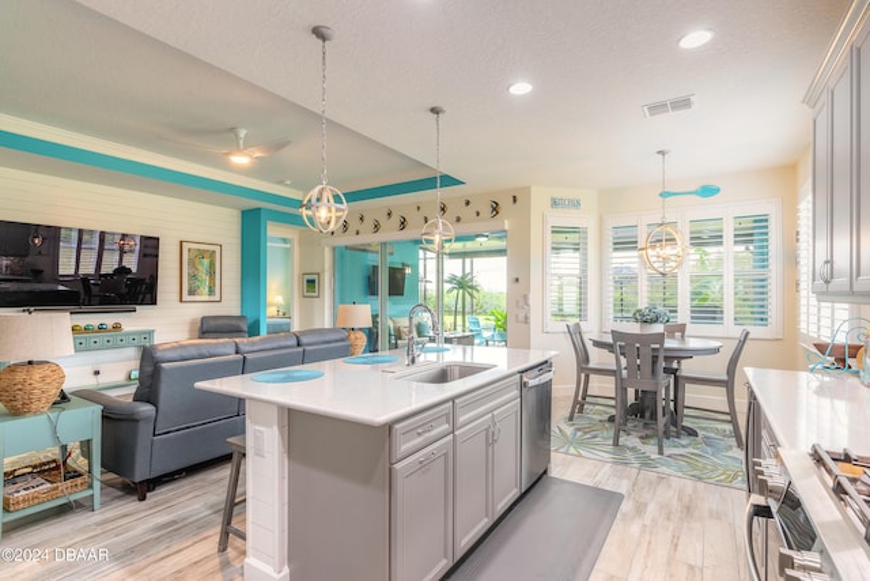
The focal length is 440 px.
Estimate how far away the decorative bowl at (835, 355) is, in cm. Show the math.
Edges: (813, 344), (862, 348)
Actual span ≈ 29.8 cm
Span in the image = sqrt((862 - 813)^2 + (348 - 344)^2) = 49 px
Depth = focal length * actual span / span in the image = 440 * 29.8 / 49 = 267.6 cm
